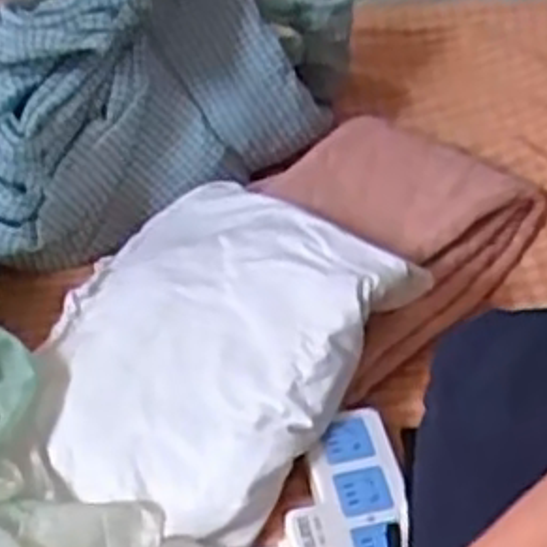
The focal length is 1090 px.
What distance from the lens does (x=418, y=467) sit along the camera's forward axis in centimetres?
60.9

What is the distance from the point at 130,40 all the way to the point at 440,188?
0.29 meters

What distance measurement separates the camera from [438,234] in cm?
89.3

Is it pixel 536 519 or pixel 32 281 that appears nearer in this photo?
pixel 536 519

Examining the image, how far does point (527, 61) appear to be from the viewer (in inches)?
44.46

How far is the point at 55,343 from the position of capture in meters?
0.83

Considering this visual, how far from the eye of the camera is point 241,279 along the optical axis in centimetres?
81.9

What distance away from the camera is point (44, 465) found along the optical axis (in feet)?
2.50

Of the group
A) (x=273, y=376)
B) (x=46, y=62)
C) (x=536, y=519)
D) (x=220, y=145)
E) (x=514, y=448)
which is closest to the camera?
(x=536, y=519)

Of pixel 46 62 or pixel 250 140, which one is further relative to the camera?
pixel 250 140

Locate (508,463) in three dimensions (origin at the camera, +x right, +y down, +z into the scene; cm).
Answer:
(12.9, 10.4, 59.9)

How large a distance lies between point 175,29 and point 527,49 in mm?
416

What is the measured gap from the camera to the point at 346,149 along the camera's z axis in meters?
0.99

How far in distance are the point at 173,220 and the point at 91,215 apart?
79 millimetres

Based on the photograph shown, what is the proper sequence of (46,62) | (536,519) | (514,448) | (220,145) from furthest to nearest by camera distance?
(220,145) → (46,62) → (514,448) → (536,519)

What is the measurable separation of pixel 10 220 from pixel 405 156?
1.153 ft

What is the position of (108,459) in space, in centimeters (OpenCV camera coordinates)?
(-11.3, 12.7, 75.6)

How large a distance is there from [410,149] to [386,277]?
0.24 meters

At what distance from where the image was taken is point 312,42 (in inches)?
40.28

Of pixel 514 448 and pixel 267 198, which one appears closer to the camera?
pixel 514 448

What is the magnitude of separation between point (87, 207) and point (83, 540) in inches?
12.53

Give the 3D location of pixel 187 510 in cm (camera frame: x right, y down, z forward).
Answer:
(-5.6, 15.4, 72.0)

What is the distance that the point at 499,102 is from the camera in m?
1.08
